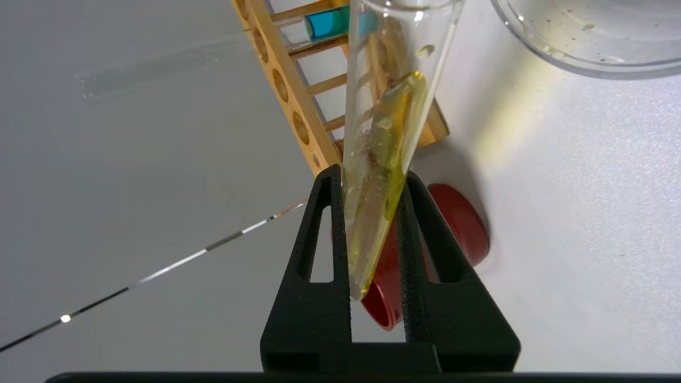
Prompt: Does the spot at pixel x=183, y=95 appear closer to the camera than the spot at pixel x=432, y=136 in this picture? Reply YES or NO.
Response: NO.

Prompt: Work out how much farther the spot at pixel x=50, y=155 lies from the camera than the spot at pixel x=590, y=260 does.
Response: 7.2 inches.

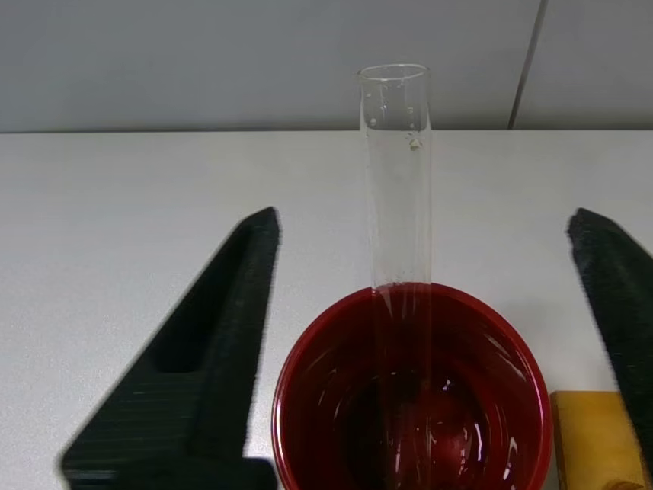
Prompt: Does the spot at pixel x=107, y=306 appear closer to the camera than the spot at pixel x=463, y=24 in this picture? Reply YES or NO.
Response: NO.

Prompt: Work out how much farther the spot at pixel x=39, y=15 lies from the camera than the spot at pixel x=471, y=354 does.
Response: 3.1 inches.

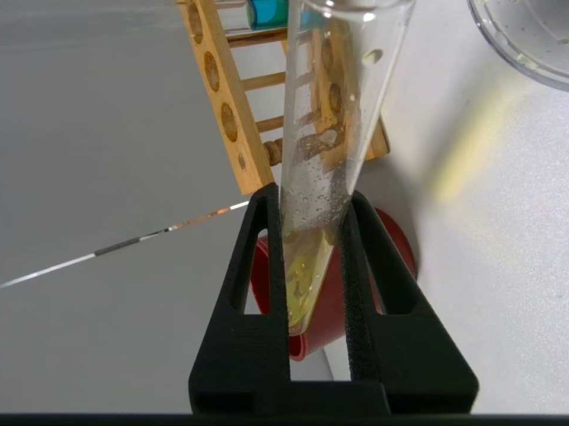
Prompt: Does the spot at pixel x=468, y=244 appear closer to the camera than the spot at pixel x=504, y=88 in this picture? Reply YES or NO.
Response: NO.

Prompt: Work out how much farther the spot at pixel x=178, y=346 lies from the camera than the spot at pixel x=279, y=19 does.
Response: 6.7 inches.

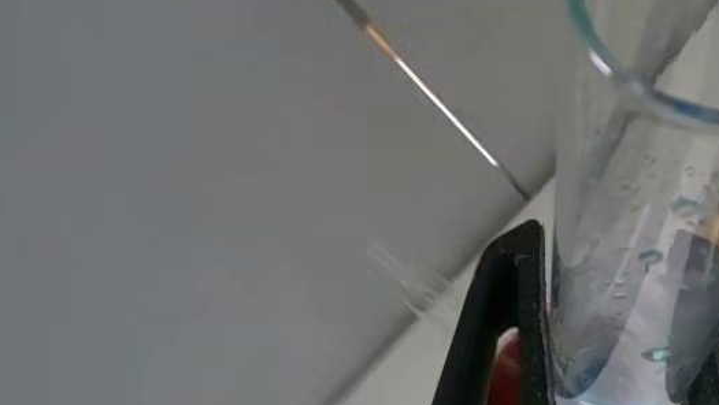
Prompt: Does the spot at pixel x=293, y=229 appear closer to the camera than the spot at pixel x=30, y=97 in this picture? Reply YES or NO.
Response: NO.

